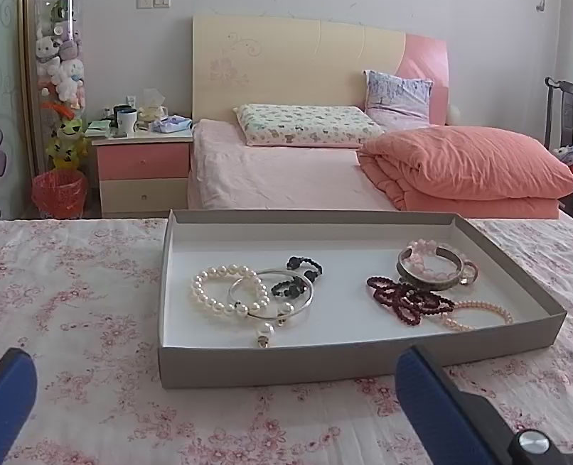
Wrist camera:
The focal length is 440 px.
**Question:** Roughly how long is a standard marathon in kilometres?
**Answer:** A standard marathon is about 42.2 kilometres long.

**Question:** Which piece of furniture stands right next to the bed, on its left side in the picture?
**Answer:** A small nightstand with drawers stands next to the bed.

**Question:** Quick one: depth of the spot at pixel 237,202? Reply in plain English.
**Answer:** Roughly 1.32 meters from the viewpoint.

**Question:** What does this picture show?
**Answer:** A bedroom seen from a gripper's camera, with bracelets and other jewellery in a shallow box in front of a pink bed.

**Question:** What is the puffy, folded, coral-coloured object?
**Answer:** It is a quilt.

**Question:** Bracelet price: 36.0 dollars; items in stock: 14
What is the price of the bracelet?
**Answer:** 36.0 dollars

